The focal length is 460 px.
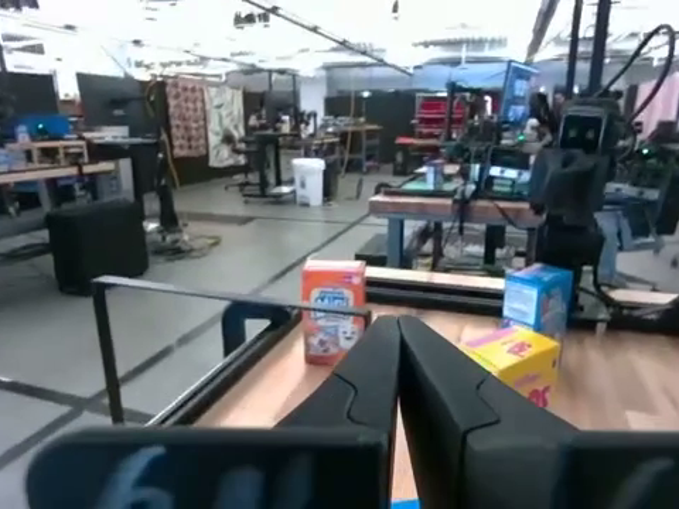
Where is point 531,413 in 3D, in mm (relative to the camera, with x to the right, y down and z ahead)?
(26, 22, 61)

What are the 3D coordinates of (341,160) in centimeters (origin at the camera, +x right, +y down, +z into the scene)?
(2.9, -109.4, 536.3)

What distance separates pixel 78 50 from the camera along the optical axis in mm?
4775

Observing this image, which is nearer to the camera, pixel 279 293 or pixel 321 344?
pixel 321 344

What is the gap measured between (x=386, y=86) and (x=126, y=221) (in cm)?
327.0

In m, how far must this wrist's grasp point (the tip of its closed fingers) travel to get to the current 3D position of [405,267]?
1.81

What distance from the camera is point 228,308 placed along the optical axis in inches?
25.71

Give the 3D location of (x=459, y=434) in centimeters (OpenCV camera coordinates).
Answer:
(1.6, 2.5, 6.1)

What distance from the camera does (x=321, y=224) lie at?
15.718ft

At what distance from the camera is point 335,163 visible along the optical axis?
532.4 centimetres

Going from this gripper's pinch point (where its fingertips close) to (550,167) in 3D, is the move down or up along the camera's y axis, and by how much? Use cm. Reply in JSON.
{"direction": "up", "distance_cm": 11.0}

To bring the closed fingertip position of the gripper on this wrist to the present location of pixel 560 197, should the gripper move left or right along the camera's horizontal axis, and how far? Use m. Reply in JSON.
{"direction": "right", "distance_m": 0.207}

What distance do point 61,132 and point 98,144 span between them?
0.871 ft

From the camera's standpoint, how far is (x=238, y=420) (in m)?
0.46

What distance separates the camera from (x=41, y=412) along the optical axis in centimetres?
190.5

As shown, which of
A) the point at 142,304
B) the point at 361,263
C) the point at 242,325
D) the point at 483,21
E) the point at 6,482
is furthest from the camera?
the point at 483,21

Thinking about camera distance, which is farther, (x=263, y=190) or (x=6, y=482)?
(x=263, y=190)

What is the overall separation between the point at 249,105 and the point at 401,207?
169.71 inches

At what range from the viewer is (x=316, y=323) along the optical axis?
0.55 meters

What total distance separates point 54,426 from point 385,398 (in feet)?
7.12

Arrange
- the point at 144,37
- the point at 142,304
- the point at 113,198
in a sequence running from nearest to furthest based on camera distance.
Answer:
the point at 142,304 → the point at 113,198 → the point at 144,37

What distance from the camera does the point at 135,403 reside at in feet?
6.37

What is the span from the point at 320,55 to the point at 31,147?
10.466 feet

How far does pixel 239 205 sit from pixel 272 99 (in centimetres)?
129.9

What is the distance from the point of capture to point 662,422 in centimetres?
43.2

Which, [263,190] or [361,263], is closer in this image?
[361,263]

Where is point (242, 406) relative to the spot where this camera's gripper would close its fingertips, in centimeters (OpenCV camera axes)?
(-11.6, 13.9, 37.3)
